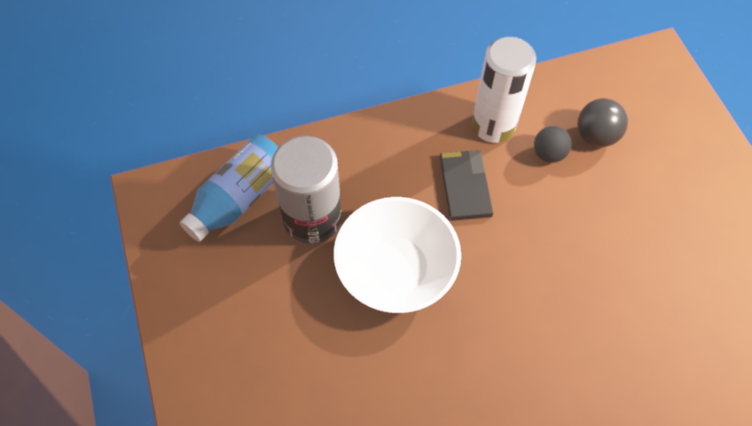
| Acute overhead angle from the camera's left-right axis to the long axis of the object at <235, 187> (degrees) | 51 |
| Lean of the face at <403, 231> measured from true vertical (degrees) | 43 |
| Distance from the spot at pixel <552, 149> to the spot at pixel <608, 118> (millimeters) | 72 |
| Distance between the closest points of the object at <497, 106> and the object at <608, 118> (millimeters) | 69 |
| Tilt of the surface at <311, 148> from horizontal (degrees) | 0 |
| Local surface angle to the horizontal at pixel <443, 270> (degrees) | 48 |
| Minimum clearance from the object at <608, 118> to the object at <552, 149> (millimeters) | 16 |
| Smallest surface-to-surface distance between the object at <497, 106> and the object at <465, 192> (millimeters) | 18 |
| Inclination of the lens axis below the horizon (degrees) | 62 |
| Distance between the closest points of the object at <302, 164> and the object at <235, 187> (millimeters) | 23 |
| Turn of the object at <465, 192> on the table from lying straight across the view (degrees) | 84 |
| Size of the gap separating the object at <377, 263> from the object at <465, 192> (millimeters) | 29 |
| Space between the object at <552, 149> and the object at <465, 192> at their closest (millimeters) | 61 |
